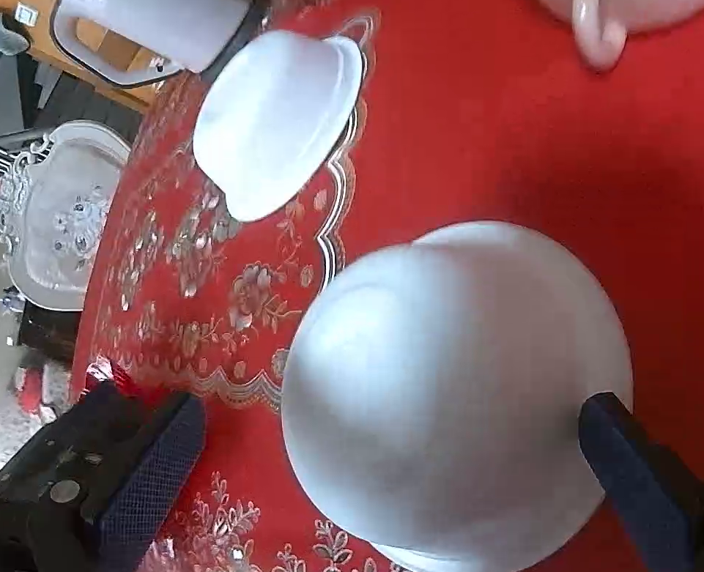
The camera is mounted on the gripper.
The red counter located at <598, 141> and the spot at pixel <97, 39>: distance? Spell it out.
One hundred forty-two centimetres
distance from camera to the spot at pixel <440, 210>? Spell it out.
Eighteen centimetres
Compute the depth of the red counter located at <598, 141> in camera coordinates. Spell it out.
Fourteen centimetres
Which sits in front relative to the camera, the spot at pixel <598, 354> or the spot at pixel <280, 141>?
The spot at pixel <598, 354>
